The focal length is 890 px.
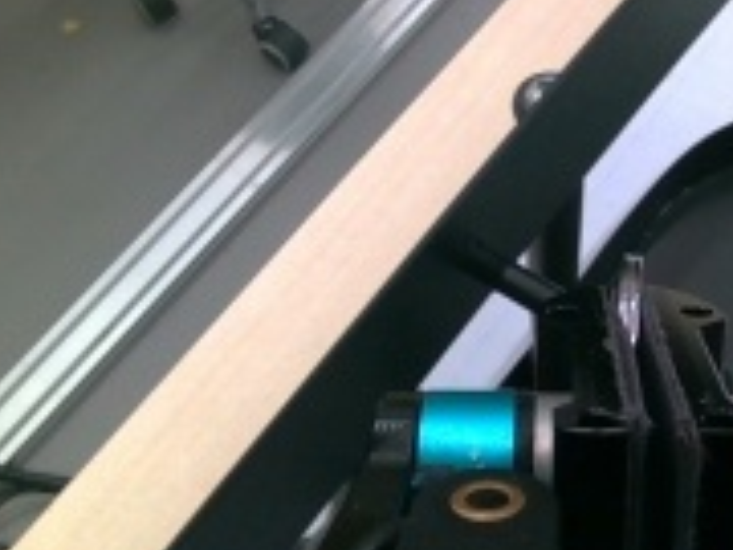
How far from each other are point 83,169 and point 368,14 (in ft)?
1.426

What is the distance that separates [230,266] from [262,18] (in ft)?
1.135

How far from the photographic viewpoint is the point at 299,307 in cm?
35.9

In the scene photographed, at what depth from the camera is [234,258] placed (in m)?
1.158

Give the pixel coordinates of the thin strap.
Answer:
(633,291)

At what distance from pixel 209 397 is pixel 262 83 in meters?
0.961

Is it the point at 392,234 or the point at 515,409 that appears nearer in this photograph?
the point at 515,409

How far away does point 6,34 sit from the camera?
1402 mm

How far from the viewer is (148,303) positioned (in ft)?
3.771

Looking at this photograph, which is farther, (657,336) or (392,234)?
(392,234)

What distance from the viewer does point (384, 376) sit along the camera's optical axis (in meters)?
0.121

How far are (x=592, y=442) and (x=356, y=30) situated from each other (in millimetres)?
1237

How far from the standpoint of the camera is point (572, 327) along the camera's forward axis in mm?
103

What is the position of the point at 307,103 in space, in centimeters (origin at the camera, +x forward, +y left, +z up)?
(123.2, 7.2, 22.8)

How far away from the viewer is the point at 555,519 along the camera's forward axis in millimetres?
67

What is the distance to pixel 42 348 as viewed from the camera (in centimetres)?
115.8

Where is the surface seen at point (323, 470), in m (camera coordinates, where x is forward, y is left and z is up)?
(0.103, 0.005, -0.022)

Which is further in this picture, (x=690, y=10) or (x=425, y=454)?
(x=690, y=10)
